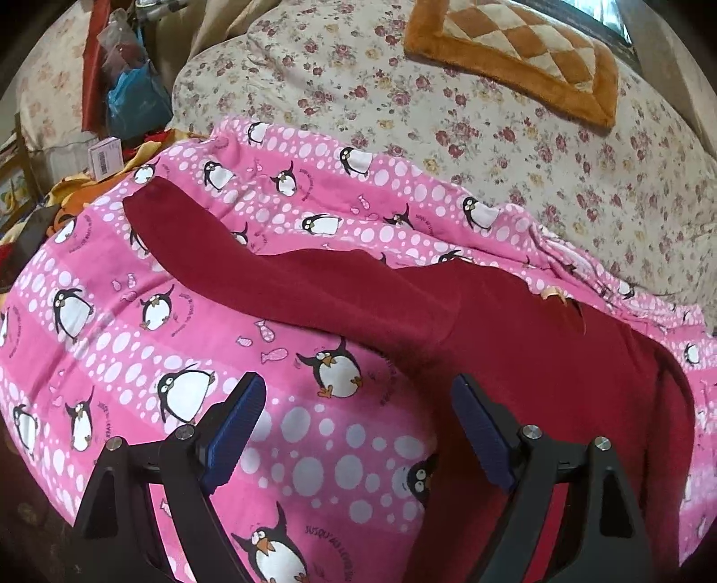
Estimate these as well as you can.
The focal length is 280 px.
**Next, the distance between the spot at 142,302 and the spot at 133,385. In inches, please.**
4 inches

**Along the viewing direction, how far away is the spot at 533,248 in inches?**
13 inches

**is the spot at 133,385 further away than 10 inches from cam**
No

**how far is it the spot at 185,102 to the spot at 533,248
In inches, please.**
31 inches

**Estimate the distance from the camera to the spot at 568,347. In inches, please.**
9 inches

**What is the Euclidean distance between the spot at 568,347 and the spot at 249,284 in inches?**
13 inches

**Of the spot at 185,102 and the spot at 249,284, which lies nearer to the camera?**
The spot at 249,284

